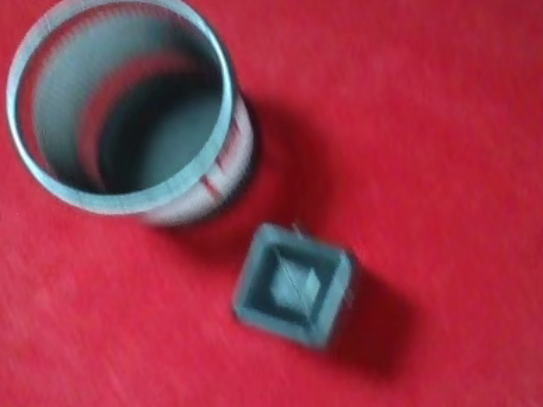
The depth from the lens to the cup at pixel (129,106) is 40 cm.
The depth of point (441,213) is 39 cm.
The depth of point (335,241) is 40 cm.
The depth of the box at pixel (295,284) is 34 cm.
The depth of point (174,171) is 40 cm.
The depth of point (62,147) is 36 cm.
